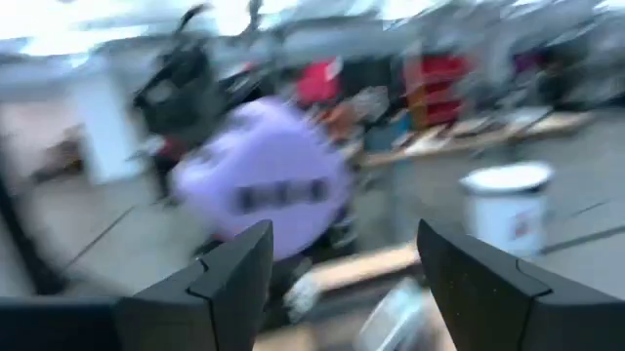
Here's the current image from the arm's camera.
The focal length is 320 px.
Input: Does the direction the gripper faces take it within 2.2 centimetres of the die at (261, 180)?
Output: No
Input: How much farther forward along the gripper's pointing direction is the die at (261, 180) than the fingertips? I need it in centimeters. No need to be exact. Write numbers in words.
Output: Seven centimetres
